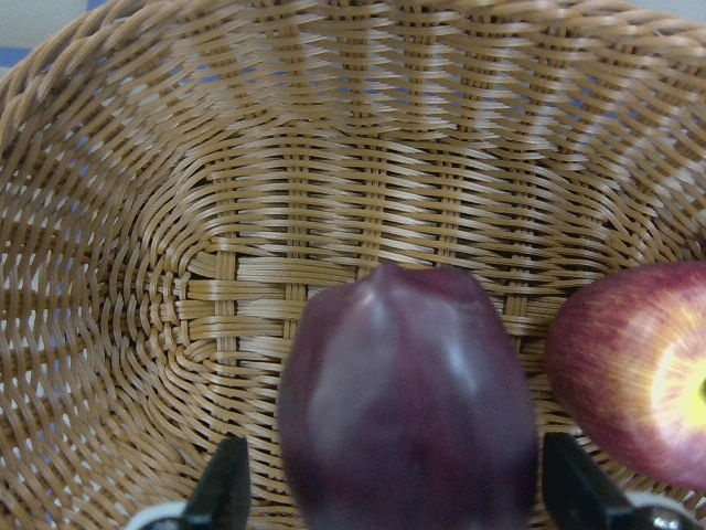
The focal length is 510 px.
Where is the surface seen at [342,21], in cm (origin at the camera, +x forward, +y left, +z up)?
(18.7, 0.5, 8.9)

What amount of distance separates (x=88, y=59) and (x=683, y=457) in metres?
0.236

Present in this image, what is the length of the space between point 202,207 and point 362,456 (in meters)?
0.135

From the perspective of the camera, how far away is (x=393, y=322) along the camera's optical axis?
141 mm

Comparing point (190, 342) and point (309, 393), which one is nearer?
point (309, 393)

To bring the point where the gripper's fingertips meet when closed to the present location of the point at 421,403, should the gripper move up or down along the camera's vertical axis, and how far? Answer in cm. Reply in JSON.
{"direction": "up", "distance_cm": 2.0}

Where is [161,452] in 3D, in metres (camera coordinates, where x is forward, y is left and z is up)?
(0.219, 0.083, -0.080)

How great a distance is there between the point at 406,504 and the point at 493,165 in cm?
15.0

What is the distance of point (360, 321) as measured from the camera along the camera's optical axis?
0.473 feet

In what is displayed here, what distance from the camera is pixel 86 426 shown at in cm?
20.7

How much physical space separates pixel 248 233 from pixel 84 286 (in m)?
0.073

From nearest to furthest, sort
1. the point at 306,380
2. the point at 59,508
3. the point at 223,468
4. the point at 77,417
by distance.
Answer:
the point at 223,468, the point at 306,380, the point at 59,508, the point at 77,417

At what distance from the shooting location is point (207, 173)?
0.226 m

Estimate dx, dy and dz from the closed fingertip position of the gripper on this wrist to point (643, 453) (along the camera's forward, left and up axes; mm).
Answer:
(7, -82, -4)

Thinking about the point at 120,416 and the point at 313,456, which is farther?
the point at 120,416

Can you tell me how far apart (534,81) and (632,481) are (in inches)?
6.62

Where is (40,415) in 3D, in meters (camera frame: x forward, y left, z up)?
(0.193, 0.119, -0.057)

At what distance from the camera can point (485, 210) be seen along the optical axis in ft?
0.747

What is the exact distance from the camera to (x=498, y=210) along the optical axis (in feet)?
0.746

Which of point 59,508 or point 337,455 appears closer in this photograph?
point 337,455

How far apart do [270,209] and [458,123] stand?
0.293ft

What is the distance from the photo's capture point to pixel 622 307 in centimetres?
18.2

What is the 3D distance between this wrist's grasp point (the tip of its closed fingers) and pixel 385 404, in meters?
0.030

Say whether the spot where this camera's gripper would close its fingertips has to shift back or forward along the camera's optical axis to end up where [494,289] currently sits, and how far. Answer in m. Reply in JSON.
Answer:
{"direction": "forward", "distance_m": 0.065}

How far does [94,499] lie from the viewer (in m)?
0.193

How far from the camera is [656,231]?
231mm

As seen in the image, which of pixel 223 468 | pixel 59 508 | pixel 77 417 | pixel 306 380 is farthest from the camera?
pixel 77 417
